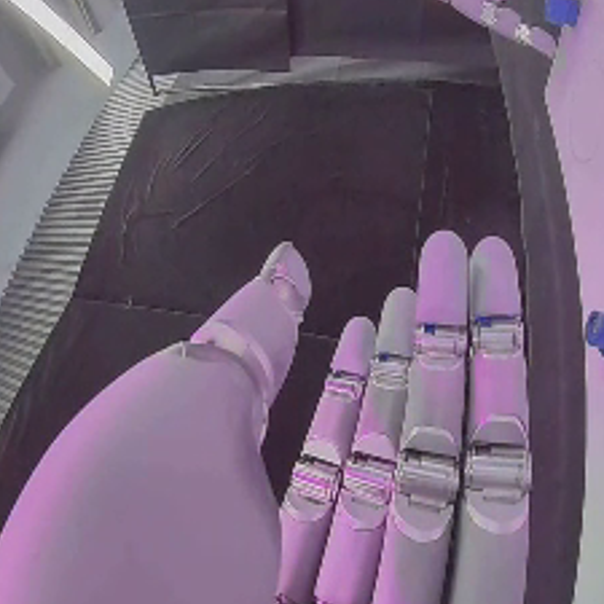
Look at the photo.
As the crow flies, the surface at (165, 267) to the surface at (398, 143) is 28 inches.
Along the camera's viewing axis, the surface at (460, 49) is 46 inches out.
Of the surface at (81, 143) and the surface at (165, 267), the lower depth value goes to the surface at (165, 267).
The image puts the surface at (240, 208) at a depth of 41 inches.
Looking at the surface at (406, 46) and the surface at (46, 135), the camera sits closer to the surface at (406, 46).
Seen from the camera, the surface at (398, 143) lies at a depth of 39 inches.
